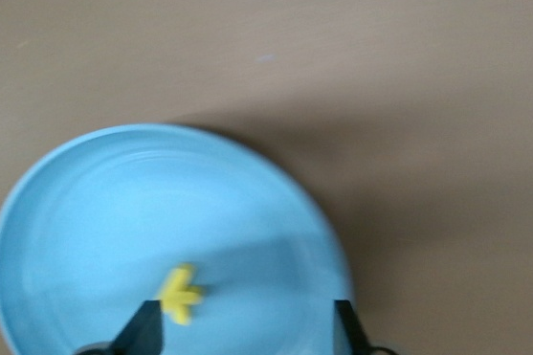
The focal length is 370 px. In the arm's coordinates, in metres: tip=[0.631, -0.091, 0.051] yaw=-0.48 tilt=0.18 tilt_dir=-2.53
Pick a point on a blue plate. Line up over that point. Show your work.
Blue plate: pixel (154, 189)
Spot straight below the gripper: (260, 261)
Error right in the image ≈ -0.058 m
Error up in the image ≈ 0.043 m
Image right, in the arm's axes = (cos(yaw), sin(yaw)) = (cos(-0.48), sin(-0.48)) = (0.887, -0.462)
Image up, in the arm's axes = (-sin(yaw), cos(yaw)) = (0.462, 0.887)
Move = error right × image right + error up × image up = -0.058 × (0.887, -0.462) + 0.043 × (0.462, 0.887) = (-0.032, 0.065) m
Goal = tip + move = (0.631, -0.091) + (-0.032, 0.065) = (0.599, -0.026) m
Distance to move = √((-0.032)² + 0.065²) = 0.072 m
Lined up before the move (within 0.02 m)? 0.072 ≥ 0.02, so no
